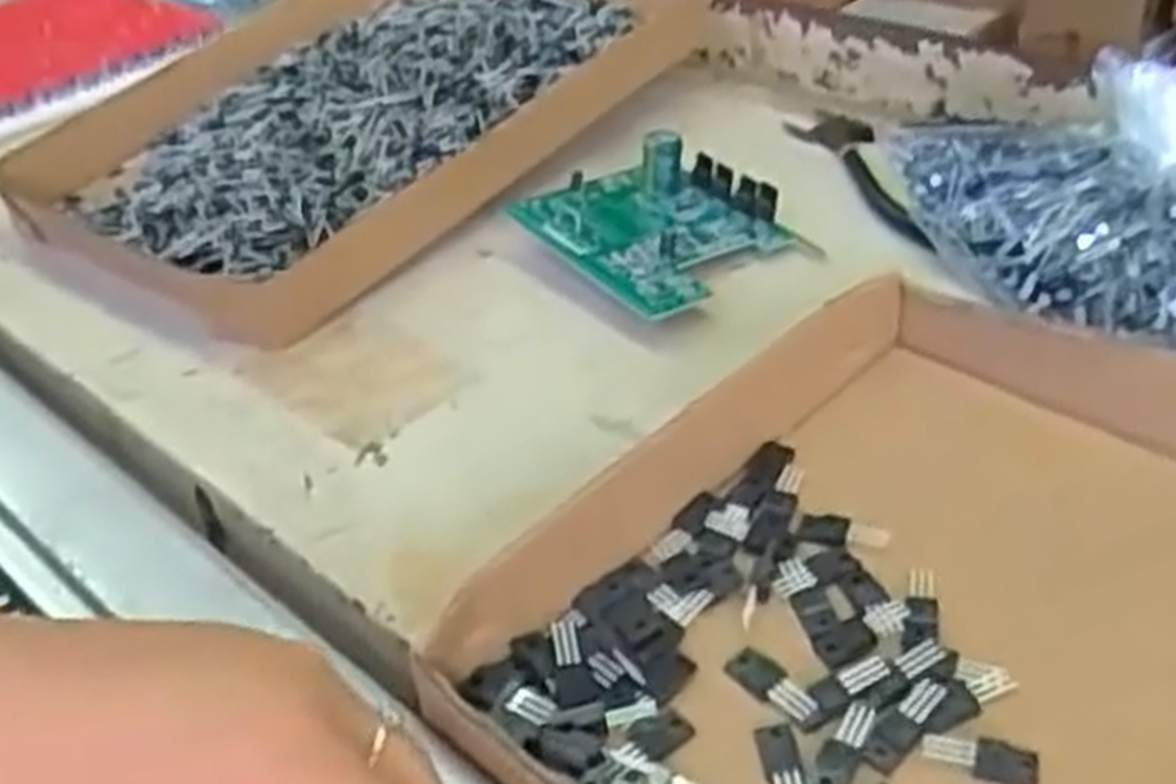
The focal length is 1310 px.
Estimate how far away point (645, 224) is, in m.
0.55
